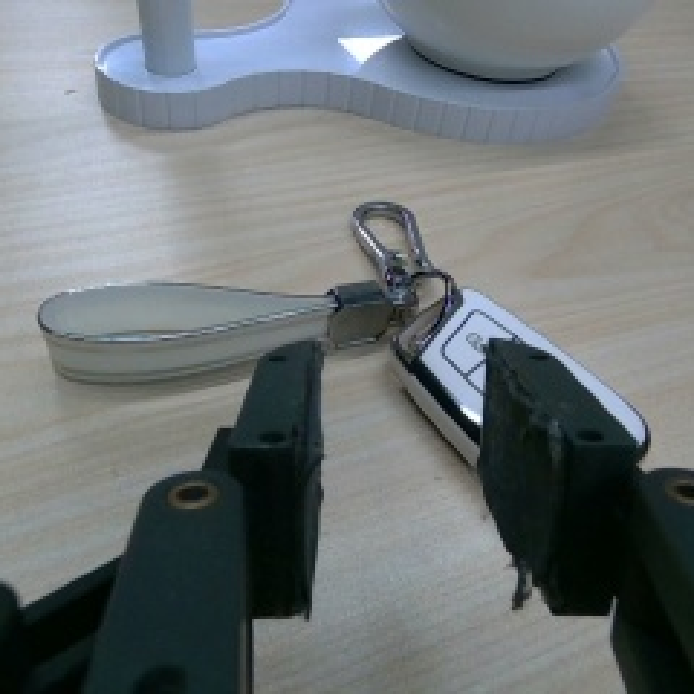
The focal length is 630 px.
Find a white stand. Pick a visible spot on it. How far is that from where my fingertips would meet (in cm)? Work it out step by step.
Where the fingertips would meet: pixel (406, 388), depth ~ 11.4 cm
White stand: pixel (325, 56), depth ~ 26.5 cm
Ahead = object depth - fingertip depth = 26.5 - 11.4 = 15.1 cm
Right of the fingertips ~ -2.1 cm
Down from the fingertips ~ -13.1 cm
Distance = sqrt(ahead**2 + right**2 + down**2) = sqrt(15.1**2 + (-2.1)**2 + (-13.1)**2) = 20.1 cm
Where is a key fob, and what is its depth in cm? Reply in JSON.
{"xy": [440, 351], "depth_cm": 15.9}
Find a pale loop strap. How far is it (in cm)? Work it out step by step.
Location: (134, 333)
Edge pixels: (44, 332), (328, 332)
Apparent span = 328 - 44 = 284 px
Actual span ~ 6.9 cm
Distance from the camera = focal length * actual span / apparent span = 630 * 6.9 / 284 = 15.3 cm
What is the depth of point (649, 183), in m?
0.26
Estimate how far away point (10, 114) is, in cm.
23.5
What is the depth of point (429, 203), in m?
0.23
